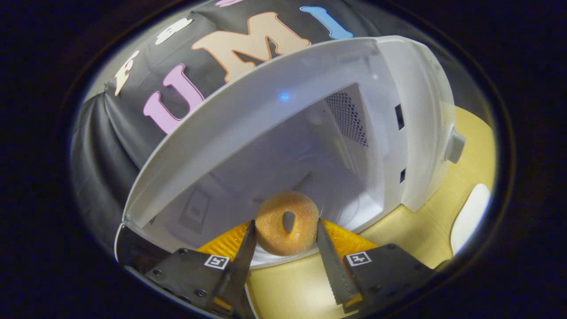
Q1. Measured from the camera, is the surface at 374,138 farther than the surface at 236,75?
A1. no

Q2. Measured from the camera, is the white microwave oven located at 390,133 farther than the surface at 275,199?
A2. no

Q3. Measured from the camera, is the surface at 399,177 farther than the surface at 162,156?
A3. yes

Q4. depth from camera for the surface at 387,156
(Unit: inches)
A4. approx. 4.0 inches

Q5. How far from the white microwave oven located at 390,133 is the surface at 305,239 in inches?
A5. approx. 5.0 inches

Q6. Measure the straight-line distance from the surface at 399,177 to the surface at 236,75. (Unit: inches)
A6. approx. 20.3 inches

Q7. In this photo, does the surface at 305,239 lie less than 2 inches from the point the shot was taken from?
A7. no

Q8. Could you work out the distance between the surface at 387,156 and the surface at 374,138 in inches?
A8. approx. 1.1 inches

